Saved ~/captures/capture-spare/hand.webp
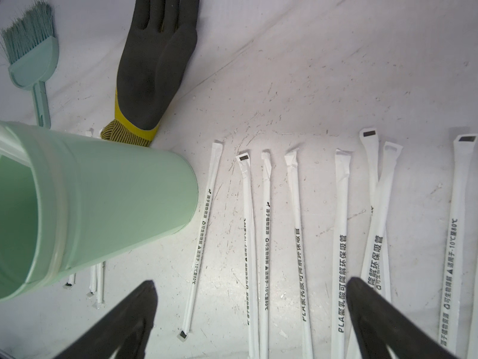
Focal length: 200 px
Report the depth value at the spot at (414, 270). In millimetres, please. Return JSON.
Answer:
{"answer_mm": 181}
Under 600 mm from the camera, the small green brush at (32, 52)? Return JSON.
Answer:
{"answer": true}
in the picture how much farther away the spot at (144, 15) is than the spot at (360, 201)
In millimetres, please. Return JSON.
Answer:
{"answer_mm": 68}
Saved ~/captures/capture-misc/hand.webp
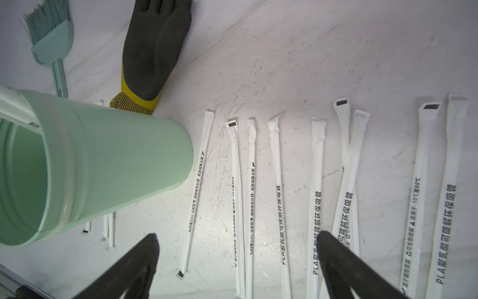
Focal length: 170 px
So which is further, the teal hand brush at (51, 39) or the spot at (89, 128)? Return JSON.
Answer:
{"answer": "teal hand brush at (51, 39)"}
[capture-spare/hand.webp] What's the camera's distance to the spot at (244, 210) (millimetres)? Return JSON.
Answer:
{"answer_mm": 233}
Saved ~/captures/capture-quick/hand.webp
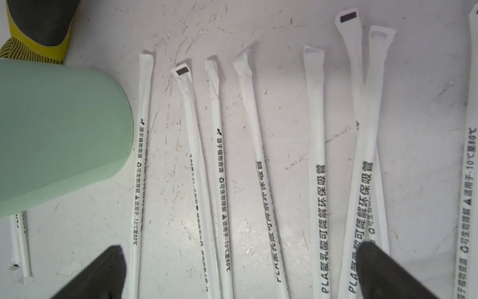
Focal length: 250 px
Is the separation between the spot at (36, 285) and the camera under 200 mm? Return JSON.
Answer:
{"answer": false}
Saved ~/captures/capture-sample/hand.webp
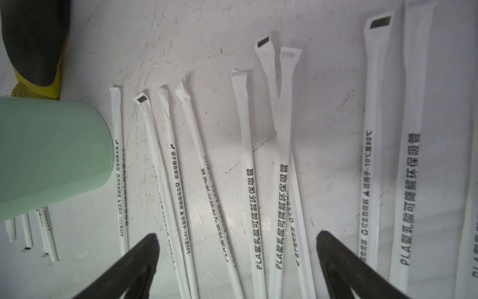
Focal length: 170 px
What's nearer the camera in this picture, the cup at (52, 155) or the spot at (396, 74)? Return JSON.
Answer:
{"answer": "spot at (396, 74)"}
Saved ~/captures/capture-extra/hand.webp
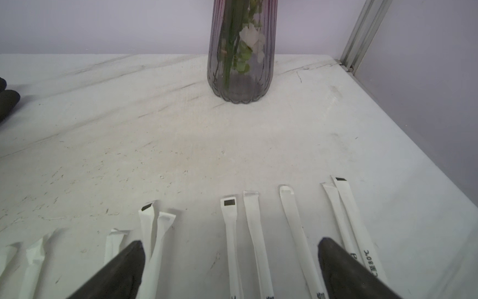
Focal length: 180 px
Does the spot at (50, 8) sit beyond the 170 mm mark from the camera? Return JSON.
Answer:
{"answer": true}
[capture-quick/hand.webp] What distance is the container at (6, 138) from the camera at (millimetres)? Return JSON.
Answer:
{"answer_mm": 135}
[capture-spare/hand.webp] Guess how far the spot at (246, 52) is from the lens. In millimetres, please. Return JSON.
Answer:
{"answer_mm": 237}
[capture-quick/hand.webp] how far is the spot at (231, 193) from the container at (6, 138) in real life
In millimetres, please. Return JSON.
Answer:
{"answer_mm": 149}
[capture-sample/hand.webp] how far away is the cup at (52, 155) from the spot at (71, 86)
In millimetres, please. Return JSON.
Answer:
{"answer_mm": 104}
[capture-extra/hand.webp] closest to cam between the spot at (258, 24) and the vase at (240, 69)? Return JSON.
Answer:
{"answer": "spot at (258, 24)"}
